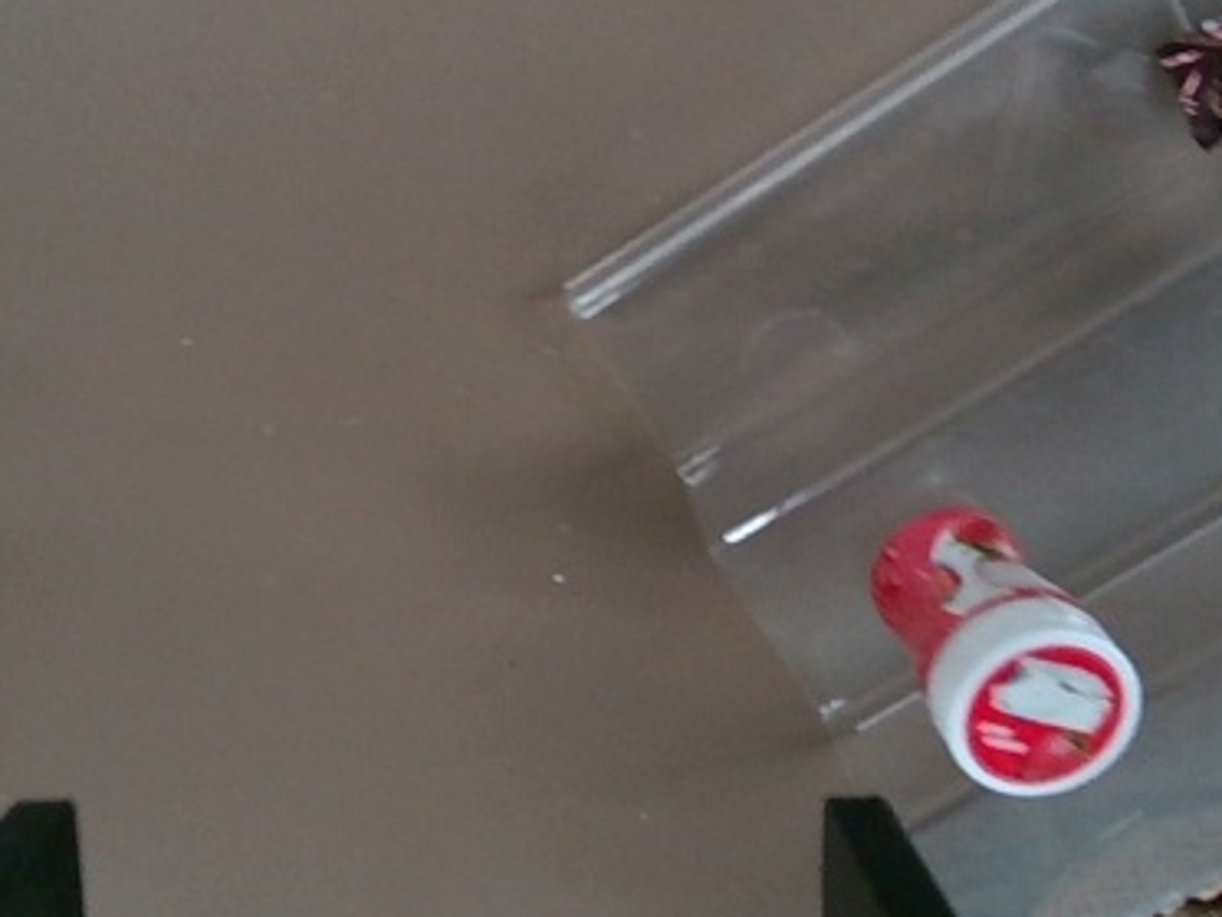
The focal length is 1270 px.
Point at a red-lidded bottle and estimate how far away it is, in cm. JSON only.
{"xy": [1006, 652], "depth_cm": 33.9}
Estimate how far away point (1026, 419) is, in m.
0.500
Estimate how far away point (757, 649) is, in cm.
53.3
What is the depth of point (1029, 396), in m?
0.497
